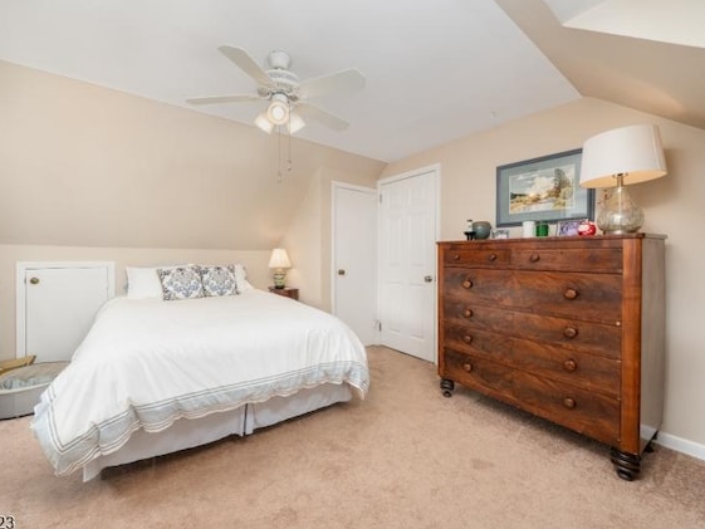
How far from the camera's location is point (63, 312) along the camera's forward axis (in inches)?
118

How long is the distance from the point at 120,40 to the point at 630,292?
2.98m

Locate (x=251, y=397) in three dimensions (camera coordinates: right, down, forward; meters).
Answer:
(-0.58, 0.76, 1.80)

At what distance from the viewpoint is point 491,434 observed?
6.63 feet

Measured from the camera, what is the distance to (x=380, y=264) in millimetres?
3954

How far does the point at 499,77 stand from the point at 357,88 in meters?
1.02

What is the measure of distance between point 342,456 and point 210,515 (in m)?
0.70

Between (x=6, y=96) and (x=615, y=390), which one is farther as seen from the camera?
(x=6, y=96)

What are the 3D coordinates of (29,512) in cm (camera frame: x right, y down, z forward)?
(-140, 107, 135)

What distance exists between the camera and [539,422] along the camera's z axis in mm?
2151

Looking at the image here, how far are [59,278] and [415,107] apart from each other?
3597 millimetres

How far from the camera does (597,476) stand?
5.39ft

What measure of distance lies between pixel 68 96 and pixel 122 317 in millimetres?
1586

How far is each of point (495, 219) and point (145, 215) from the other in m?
3.36

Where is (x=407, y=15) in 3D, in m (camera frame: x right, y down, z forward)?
(0.26, -1.19, 1.52)

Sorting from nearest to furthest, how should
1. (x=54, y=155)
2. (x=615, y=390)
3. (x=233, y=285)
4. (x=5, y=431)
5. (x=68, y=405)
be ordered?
1. (x=68, y=405)
2. (x=615, y=390)
3. (x=5, y=431)
4. (x=54, y=155)
5. (x=233, y=285)

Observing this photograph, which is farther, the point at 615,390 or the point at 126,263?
the point at 126,263

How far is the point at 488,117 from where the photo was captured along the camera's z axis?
2.63 meters

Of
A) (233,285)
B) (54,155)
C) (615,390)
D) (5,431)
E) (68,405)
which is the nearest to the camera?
(68,405)

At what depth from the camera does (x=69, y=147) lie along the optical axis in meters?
2.46

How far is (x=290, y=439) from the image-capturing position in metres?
1.94

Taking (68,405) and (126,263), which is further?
(126,263)

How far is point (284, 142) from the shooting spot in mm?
3128
